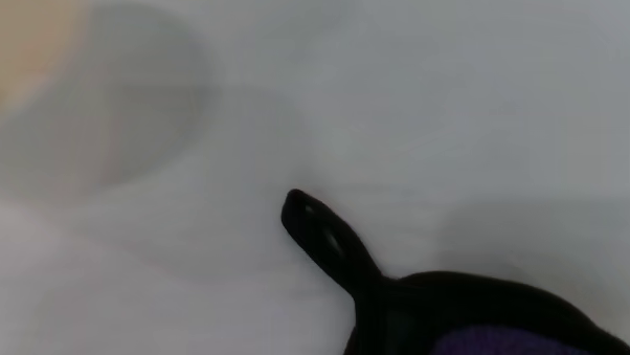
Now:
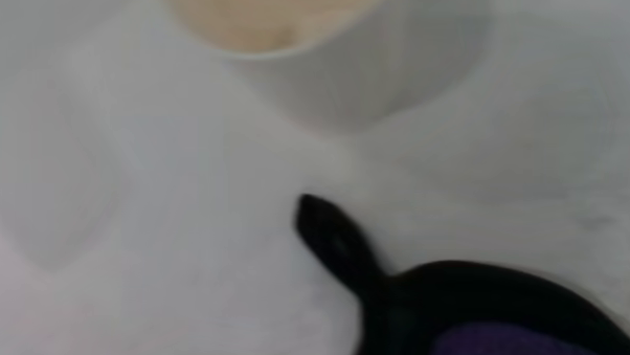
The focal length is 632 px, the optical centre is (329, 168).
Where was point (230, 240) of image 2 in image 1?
out of view
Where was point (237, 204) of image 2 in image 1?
out of view
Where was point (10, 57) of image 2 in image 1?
out of view
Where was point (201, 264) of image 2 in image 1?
out of view
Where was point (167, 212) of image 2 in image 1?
out of view
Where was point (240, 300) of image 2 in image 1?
out of view
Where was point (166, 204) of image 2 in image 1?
out of view
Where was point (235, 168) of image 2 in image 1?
out of view
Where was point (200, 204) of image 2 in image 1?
out of view
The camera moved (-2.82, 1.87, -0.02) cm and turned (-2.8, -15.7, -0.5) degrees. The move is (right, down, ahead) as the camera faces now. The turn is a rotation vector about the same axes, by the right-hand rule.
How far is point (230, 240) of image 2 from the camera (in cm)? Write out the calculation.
Match in image 1: out of view, so can't triangulate
Estimated depth ≈ 31.6 cm
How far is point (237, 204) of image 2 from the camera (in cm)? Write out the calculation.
Match in image 1: out of view, so can't triangulate
Estimated depth ≈ 32.0 cm
